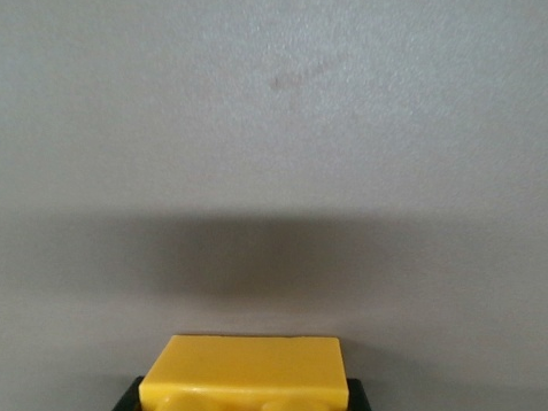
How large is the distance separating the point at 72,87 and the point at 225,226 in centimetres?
7.2

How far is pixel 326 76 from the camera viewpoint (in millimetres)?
152

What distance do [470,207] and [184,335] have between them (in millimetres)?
113

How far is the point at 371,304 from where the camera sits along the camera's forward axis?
6.32 inches

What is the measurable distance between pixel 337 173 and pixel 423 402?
0.304ft

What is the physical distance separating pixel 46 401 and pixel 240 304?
9.0cm

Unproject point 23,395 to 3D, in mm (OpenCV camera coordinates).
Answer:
(-100, 76, 173)

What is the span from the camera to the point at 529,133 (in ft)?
0.49

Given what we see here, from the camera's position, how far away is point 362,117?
0.503 ft

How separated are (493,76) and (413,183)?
43mm

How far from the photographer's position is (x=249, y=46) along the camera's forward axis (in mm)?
153

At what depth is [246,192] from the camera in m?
0.16

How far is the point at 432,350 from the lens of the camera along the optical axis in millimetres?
161

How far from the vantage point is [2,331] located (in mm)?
171

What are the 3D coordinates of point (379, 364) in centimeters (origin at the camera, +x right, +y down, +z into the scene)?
(4.0, 6.0, 16.3)

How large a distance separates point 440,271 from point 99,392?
0.14m

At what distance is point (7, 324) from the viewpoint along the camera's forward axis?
0.558 feet

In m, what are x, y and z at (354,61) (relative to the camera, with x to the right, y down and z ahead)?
(0.027, -0.048, 0.151)
